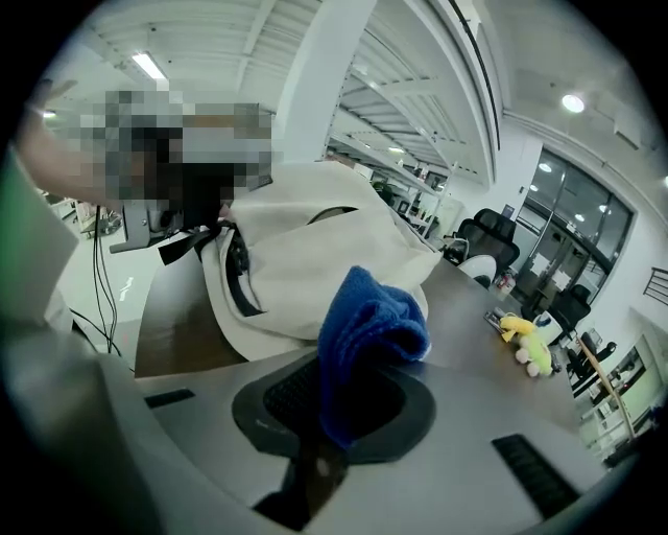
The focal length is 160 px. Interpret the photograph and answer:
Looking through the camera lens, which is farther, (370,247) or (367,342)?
(370,247)

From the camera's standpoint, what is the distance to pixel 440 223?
14.446 feet

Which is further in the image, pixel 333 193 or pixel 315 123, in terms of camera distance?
pixel 315 123

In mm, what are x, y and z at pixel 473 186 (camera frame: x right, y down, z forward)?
(4112, -2498, 3591)

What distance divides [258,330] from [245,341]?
0.014m

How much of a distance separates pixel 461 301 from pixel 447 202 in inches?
212.37

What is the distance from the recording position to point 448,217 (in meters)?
4.244

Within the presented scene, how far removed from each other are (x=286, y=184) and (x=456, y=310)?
0.408 m

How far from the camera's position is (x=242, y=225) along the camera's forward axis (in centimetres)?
18.9

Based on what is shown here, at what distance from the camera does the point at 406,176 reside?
1.258 meters

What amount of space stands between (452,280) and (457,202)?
207.43 inches

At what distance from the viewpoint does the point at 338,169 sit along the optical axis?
0.911ft

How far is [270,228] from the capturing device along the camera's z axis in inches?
7.40

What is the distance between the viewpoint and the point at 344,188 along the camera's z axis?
0.261 meters

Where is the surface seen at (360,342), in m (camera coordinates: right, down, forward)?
(0.011, 0.038, 0.076)

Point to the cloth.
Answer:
(371,324)

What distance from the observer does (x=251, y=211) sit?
19.8 cm

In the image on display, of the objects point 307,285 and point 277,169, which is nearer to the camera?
point 307,285
